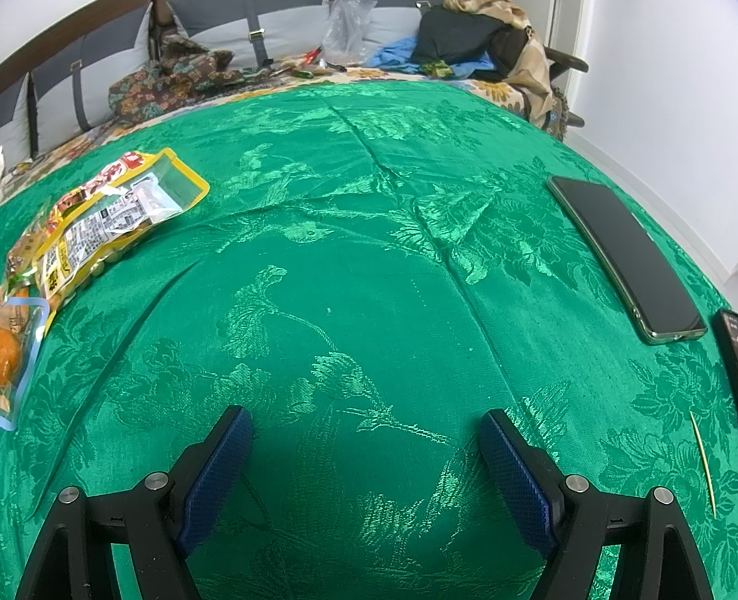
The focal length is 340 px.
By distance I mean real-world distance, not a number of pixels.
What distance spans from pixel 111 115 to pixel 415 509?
1359mm

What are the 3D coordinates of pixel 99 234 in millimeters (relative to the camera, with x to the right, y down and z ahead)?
(-179, -49, 173)

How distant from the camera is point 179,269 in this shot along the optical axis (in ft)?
0.581

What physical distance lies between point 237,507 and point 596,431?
149 mm

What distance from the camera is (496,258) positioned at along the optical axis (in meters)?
0.186

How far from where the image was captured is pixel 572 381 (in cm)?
13.4

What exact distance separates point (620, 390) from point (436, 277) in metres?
0.113

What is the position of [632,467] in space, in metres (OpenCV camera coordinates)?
(0.118, 0.071, 0.103)

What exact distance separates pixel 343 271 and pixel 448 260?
5.8 cm

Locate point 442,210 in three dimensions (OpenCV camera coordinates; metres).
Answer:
(0.048, -0.060, 0.218)

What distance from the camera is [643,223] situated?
0.773 feet

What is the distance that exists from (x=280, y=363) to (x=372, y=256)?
0.079m

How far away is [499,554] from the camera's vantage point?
0.087m

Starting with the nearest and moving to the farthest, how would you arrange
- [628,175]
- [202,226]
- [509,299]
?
[509,299], [202,226], [628,175]

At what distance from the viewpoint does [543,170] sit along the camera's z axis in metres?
0.280

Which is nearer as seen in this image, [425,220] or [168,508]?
[168,508]

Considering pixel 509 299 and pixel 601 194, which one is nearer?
pixel 509 299

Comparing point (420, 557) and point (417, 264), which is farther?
point (417, 264)

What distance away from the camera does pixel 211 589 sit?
75 millimetres

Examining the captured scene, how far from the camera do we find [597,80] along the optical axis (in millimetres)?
1378

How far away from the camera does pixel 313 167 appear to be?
0.258m

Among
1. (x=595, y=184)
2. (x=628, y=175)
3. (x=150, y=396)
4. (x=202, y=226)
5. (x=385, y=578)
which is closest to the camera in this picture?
(x=385, y=578)

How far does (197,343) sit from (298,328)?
0.161ft
